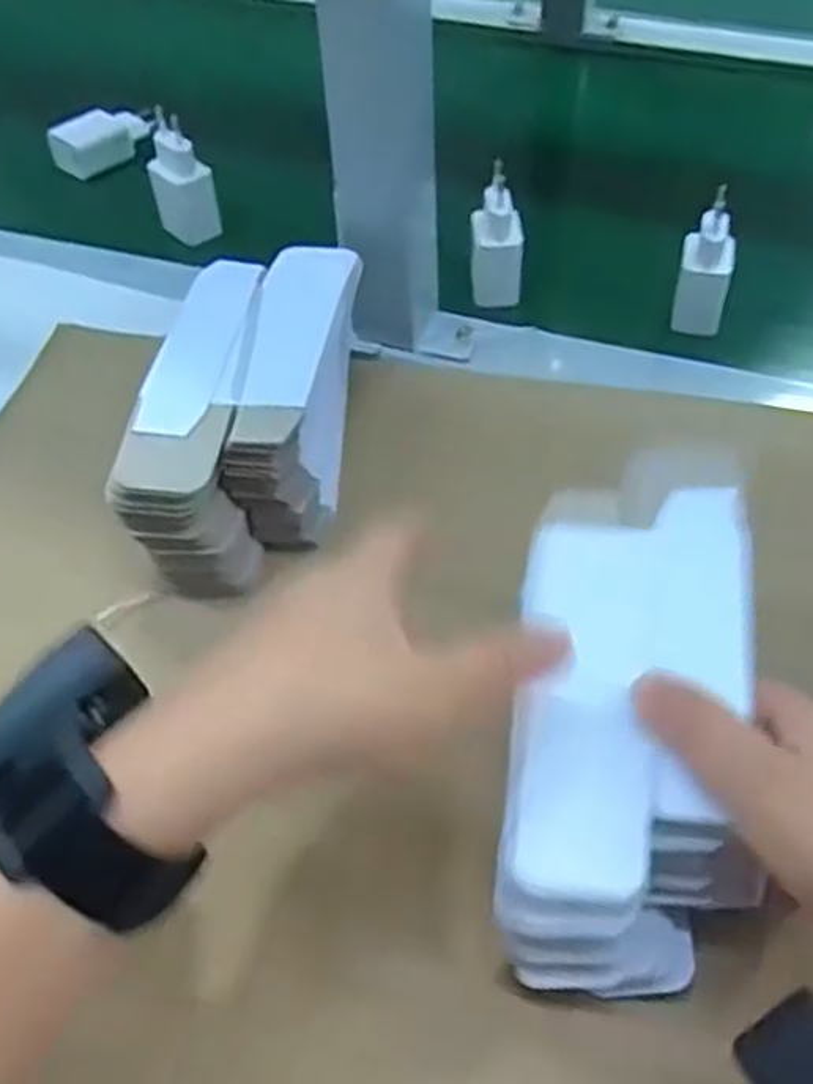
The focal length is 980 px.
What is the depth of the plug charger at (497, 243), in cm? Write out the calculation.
Edges: (497, 158), (497, 309)
True size ≈ 9.1 cm
Size in the image = 309 − 158 = 151 px
Distance = focal length × true size / size in the image = 980 × 9.1 / 151 = 59.1 cm
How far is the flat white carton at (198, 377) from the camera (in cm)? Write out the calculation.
Edges: (230, 260), (153, 489)
True size ≈ 11.0 cm
Size in the image = √((230 − 153)² + (489 − 260)²) = 242 px
Distance = focal length × true size / size in the image = 980 × 11.0 / 242 = 44.5 cm
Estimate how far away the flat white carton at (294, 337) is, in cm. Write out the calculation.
Edges: (322, 247), (291, 407)
True size ≈ 7.7 cm
Size in the image = √((322 − 291)² + (407 − 247)²) = 163 px
Distance = focal length × true size / size in the image = 980 × 7.7 / 163 = 46.3 cm
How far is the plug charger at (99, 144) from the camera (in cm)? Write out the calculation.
Edges: (53, 162), (149, 120)
True size ≈ 7.8 cm
Size in the image = √((149 − 53)² + (162 − 120)²) = 105 px
Distance = focal length × true size / size in the image = 980 × 7.8 / 105 = 72.8 cm
